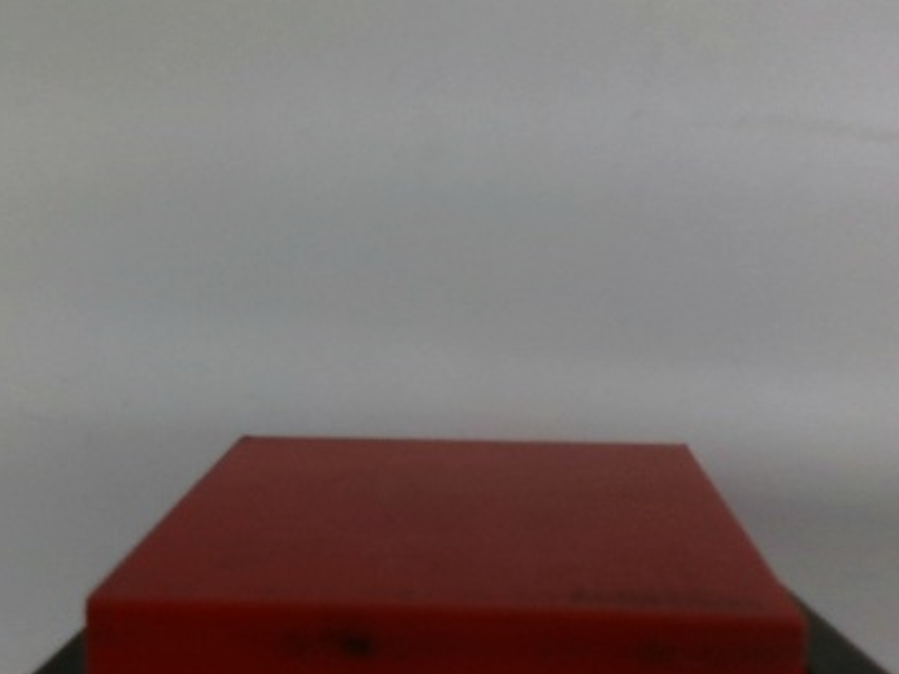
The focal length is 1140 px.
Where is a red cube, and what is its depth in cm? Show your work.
Position in the image: (450, 597)
Endpoints: (87, 623), (804, 623)
Apparent span = 804 − 87 = 717 px
Physical span ≈ 5.9 cm
Depth = focal length × physical span ÷ apparent span = 1140 × 5.9 ÷ 717 = 9.4 cm
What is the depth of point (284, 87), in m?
0.164
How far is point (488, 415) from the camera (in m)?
0.165
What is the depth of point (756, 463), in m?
0.164
